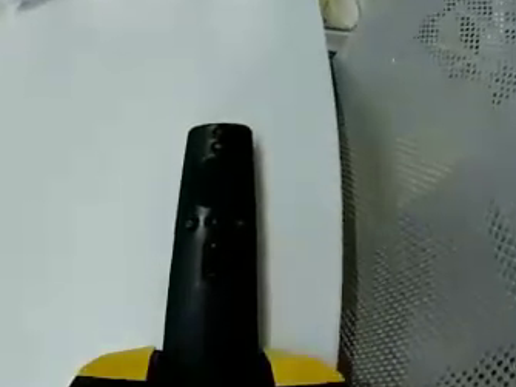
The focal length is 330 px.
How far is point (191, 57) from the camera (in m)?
0.256
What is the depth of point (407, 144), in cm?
16.8
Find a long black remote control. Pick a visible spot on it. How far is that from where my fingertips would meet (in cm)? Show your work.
Where the fingertips would meet: pixel (208, 313), depth: about 12.4 cm
Long black remote control: pixel (208, 360), depth: about 10.0 cm
Ahead = object depth - fingertip depth = 10.0 - 12.4 = -2.4 cm
Right of the fingertips: about 0.0 cm
Down from the fingertips: about 0.8 cm
Distance = sqrt(ahead^2 + right^2 + down^2) = sqrt((-2.4)^2 + 0.0^2 + 0.8^2) = 2.5 cm
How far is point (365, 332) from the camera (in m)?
0.145
